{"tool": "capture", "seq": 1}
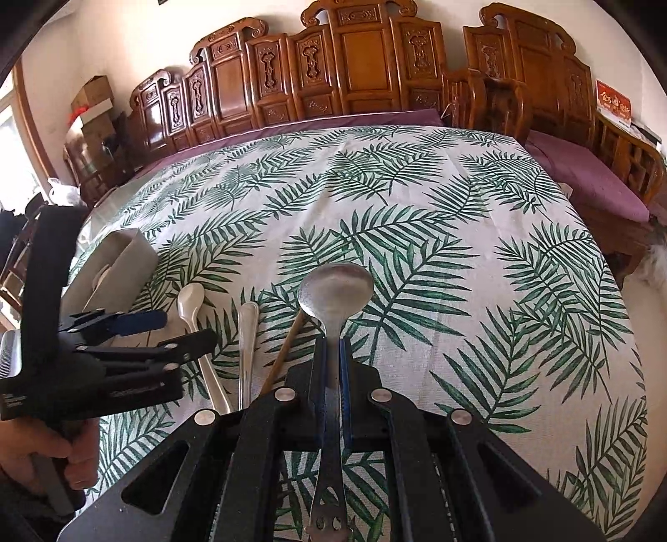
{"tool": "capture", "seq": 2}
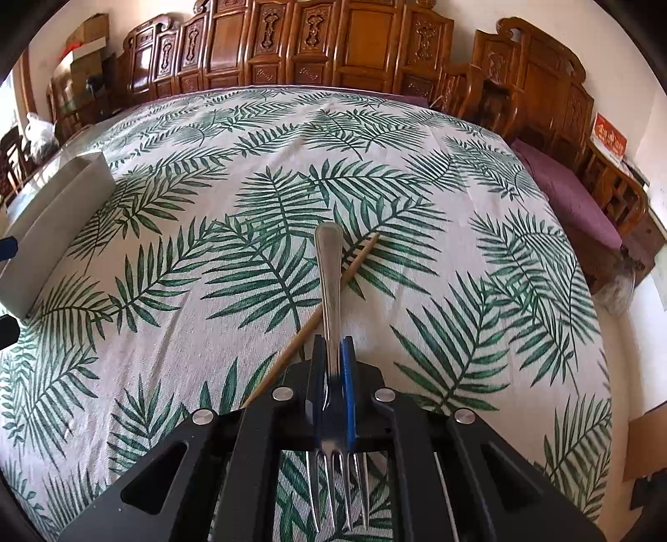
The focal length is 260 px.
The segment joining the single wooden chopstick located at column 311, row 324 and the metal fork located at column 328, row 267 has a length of 0.036 m.
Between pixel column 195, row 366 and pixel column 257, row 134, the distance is 0.283 m.
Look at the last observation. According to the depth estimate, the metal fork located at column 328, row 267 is 0.152 m from the camera.
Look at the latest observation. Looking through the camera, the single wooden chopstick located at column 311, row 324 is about 0.137 m away.
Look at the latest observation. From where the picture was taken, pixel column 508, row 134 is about 0.441 m away.
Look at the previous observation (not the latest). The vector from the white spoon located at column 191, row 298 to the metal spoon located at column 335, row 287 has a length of 0.150 m.
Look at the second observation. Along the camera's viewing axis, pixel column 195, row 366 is 0.117 m out.
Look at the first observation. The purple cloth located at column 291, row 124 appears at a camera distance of 0.972 m.
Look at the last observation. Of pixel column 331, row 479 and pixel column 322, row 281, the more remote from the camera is pixel column 322, row 281.
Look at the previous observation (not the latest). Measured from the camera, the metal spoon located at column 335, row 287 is 0.142 m away.
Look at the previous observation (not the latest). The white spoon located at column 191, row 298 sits 0.212 m from the camera.
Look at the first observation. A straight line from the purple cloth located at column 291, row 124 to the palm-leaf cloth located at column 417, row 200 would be 0.966 m long.
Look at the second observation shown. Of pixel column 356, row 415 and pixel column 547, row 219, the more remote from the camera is pixel column 547, row 219.
